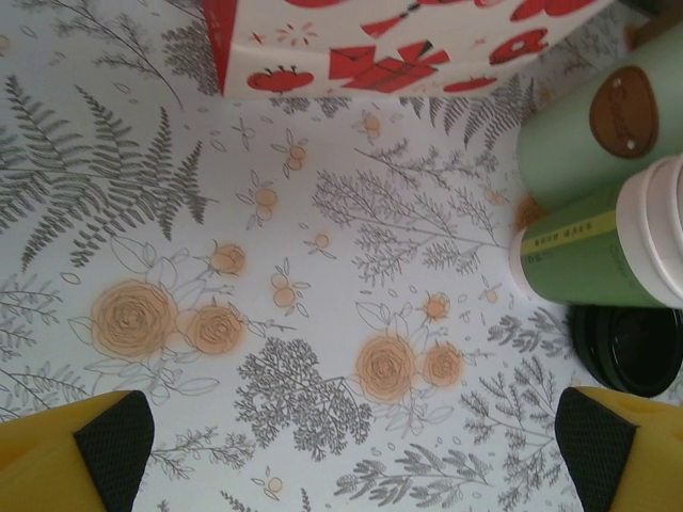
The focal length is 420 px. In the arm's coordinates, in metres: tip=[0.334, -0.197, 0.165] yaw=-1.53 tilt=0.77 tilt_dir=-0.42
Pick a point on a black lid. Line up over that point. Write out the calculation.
Black lid: pixel (630, 347)
Where the gripper would land: (244, 376)
Gap right in the image ≈ 0.286 m
Gap up in the image ≈ 0.012 m
Image right, in the arm's axes = (cos(yaw), sin(yaw)) = (cos(-1.53), sin(-1.53)) = (0.041, -0.999)
Image up, in the arm's axes = (-sin(yaw), cos(yaw)) = (0.999, 0.041)
Move = gap right × image right + gap up × image up = 0.286 × (0.041, -0.999) + 0.012 × (0.999, 0.041) = (0.024, -0.285) m
New position = tip + move = (0.334, -0.197) + (0.024, -0.285) = (0.358, -0.482) m
Length of the move = √(0.024² + (-0.285)²) = 0.286 m
Lined up to begin with (within 0.02 m)? 0.286 ≥ 0.02, so no
